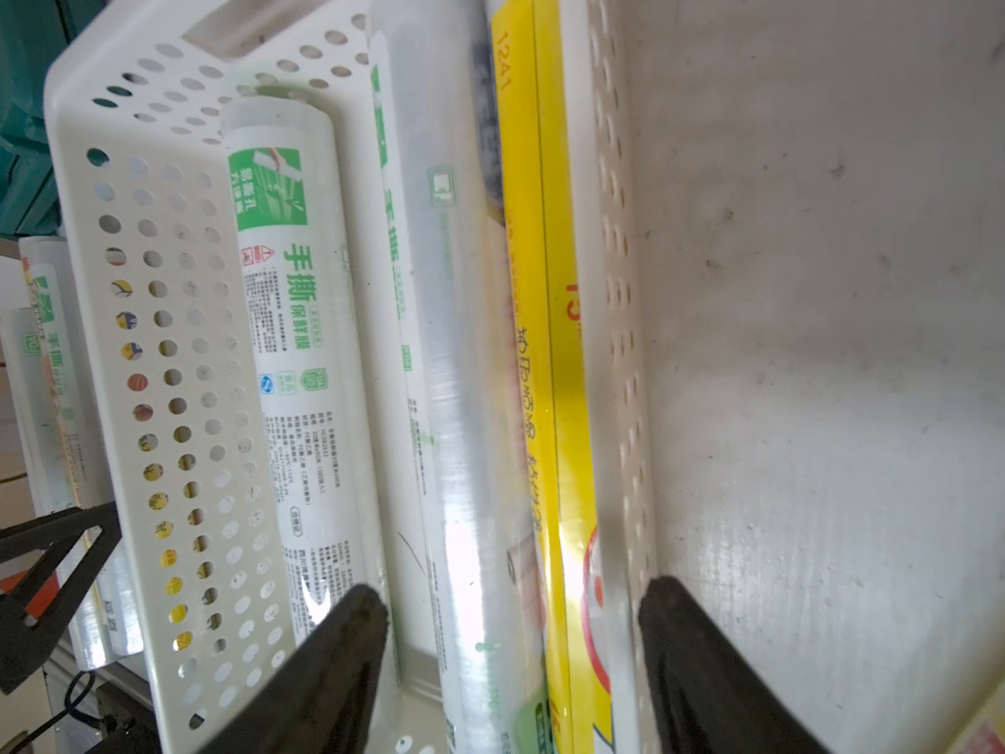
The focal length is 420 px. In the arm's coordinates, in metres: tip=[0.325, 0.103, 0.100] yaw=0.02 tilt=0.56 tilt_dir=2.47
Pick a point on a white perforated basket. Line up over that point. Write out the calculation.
White perforated basket: pixel (146, 76)
Spot straight below the gripper: (568, 519)
Offset right in the image ≈ -0.190 m
Offset up in the image ≈ 0.158 m
Image right, in the arm's axes = (cos(yaw), sin(yaw)) = (cos(0.02), sin(0.02)) = (1.000, 0.020)
Image up, in the arm's axes = (-sin(yaw), cos(yaw)) = (-0.020, 1.000)
Move = offset right × image right + offset up × image up = -0.190 × (1.000, 0.020) + 0.158 × (-0.020, 1.000) = (-0.193, 0.154) m
Target = tip + move = (0.325, 0.103) + (-0.193, 0.154) = (0.132, 0.257) m
Distance to move = √((-0.193)² + 0.154²) = 0.247 m
Lined up already (within 0.02 m)? 0.247 ≥ 0.02, so no
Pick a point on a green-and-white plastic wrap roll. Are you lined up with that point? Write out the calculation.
Green-and-white plastic wrap roll: pixel (279, 139)
Spot straight below the gripper: (568, 519)
Offset right in the image ≈ -0.133 m
Offset up in the image ≈ 0.133 m
Image right, in the arm's axes = (cos(yaw), sin(yaw)) = (cos(0.02), sin(0.02)) = (1.000, 0.020)
Image up, in the arm's axes = (-sin(yaw), cos(yaw)) = (-0.020, 1.000)
Move = offset right × image right + offset up × image up = -0.133 × (1.000, 0.020) + 0.133 × (-0.020, 1.000) = (-0.136, 0.130) m
Target = tip + move = (0.325, 0.103) + (-0.136, 0.130) = (0.189, 0.233) m
Distance to move = √((-0.136)² + 0.130²) = 0.188 m
Lined up (within 0.02 m)? 0.188 ≥ 0.02, so no
